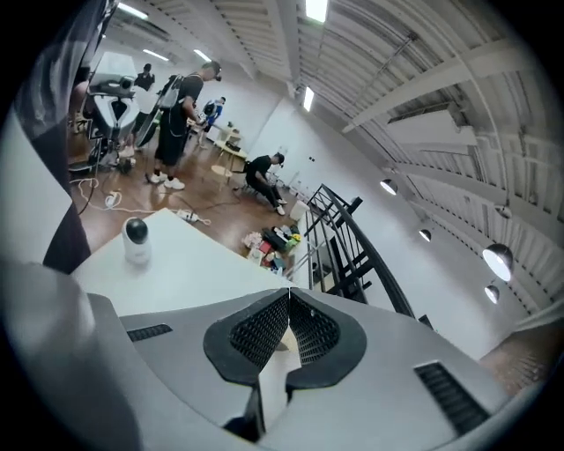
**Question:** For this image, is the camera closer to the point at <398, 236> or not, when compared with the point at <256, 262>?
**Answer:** No

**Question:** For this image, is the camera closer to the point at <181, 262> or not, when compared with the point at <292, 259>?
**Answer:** Yes

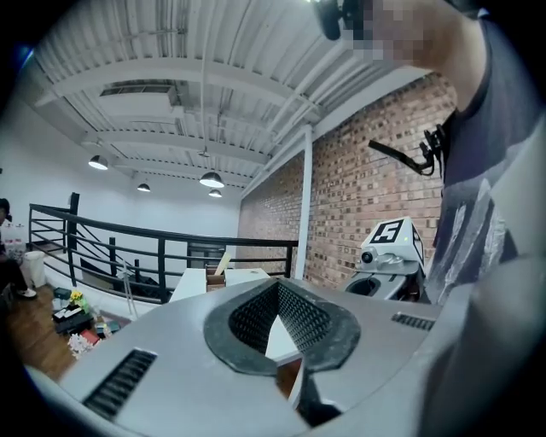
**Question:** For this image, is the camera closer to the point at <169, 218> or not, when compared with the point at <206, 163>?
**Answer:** No

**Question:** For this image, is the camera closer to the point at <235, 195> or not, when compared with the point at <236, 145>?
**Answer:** No

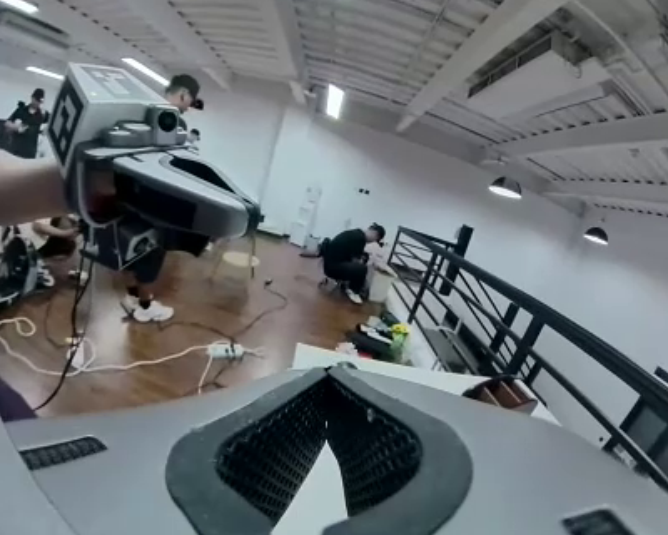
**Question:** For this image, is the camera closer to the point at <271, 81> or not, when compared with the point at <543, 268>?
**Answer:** Yes

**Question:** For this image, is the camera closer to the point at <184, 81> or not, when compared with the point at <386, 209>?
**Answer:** Yes

